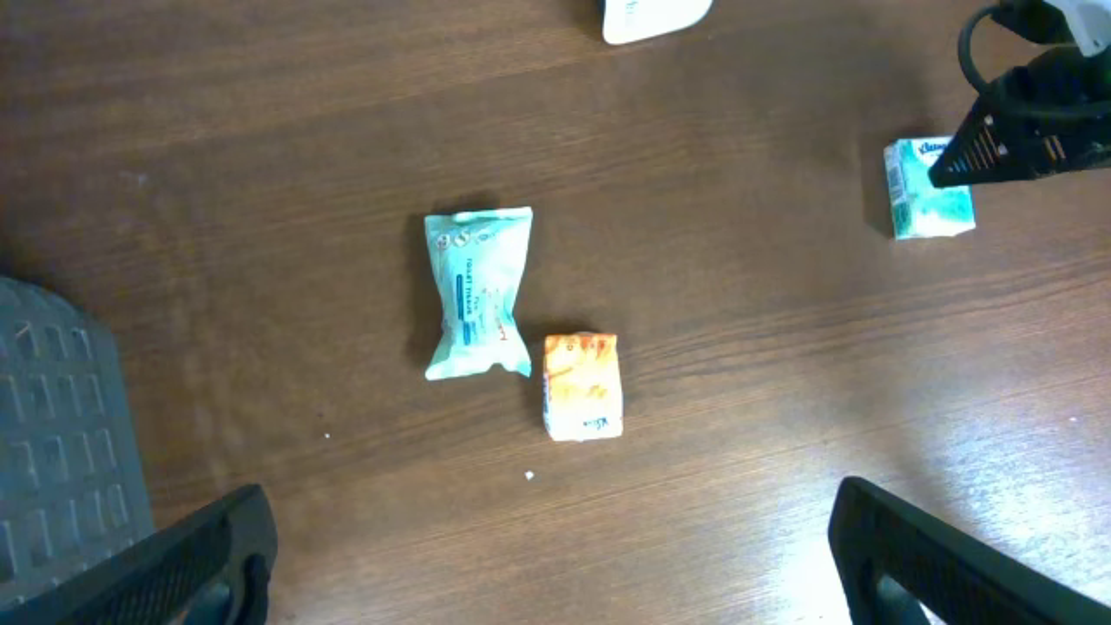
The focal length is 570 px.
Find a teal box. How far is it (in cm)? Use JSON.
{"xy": [931, 210], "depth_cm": 43.1}
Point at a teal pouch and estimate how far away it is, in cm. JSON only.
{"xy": [476, 240], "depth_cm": 39.4}
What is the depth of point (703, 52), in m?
0.459
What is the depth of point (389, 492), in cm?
41.5
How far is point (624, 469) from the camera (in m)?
0.428
